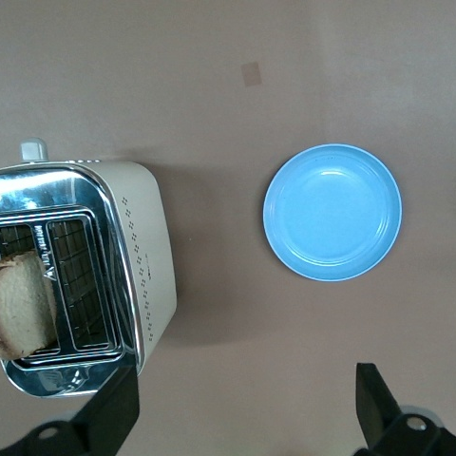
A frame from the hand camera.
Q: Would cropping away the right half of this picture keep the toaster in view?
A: Yes.
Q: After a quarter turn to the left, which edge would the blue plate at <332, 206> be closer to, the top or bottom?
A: Top.
